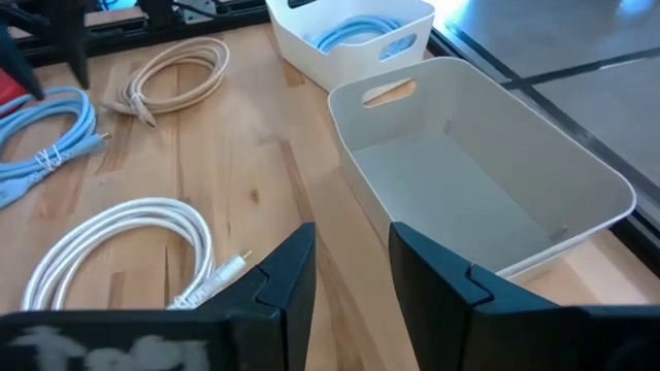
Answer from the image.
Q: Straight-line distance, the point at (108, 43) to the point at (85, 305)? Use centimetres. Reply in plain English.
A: A straight line from the point at (108, 43) to the point at (85, 305) would be 44 centimeters long.
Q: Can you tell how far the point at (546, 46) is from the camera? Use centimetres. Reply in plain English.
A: The point at (546, 46) is at a depth of 204 centimeters.
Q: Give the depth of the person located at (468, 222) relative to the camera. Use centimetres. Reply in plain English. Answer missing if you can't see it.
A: missing
